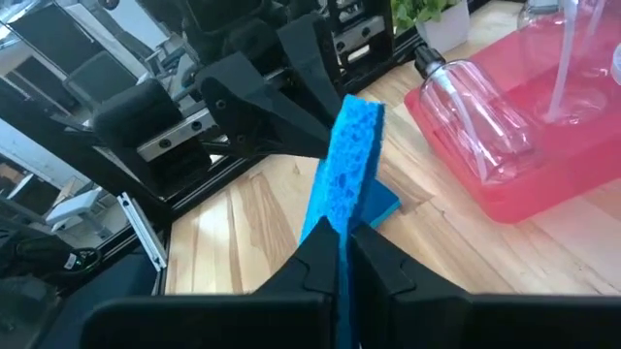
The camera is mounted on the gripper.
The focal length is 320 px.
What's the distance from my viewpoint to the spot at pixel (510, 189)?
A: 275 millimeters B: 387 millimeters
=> A: 275 millimeters
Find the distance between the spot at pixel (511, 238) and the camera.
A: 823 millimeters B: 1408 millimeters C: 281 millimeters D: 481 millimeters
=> C: 281 millimeters
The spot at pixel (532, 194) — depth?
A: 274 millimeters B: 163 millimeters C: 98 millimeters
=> A: 274 millimeters
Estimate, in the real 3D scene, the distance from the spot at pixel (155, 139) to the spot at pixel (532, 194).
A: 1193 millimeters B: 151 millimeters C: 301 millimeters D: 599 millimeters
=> C: 301 millimeters
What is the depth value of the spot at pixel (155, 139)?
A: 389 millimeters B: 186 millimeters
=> B: 186 millimeters
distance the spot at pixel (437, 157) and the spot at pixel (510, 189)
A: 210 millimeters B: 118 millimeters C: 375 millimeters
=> B: 118 millimeters
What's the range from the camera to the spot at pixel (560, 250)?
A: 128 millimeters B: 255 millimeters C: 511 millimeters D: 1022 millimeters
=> B: 255 millimeters
